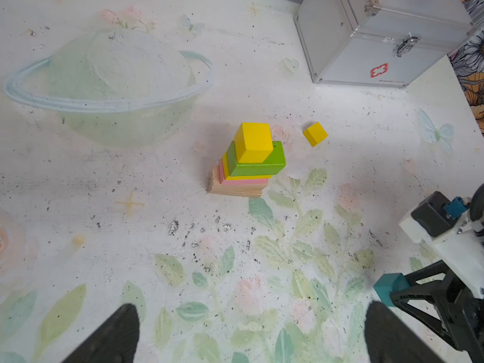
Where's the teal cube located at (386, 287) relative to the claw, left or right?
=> right
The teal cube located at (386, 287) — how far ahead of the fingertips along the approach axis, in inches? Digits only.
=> 7.2
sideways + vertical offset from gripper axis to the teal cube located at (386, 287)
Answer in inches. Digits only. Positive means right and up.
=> (7.0, -7.8)
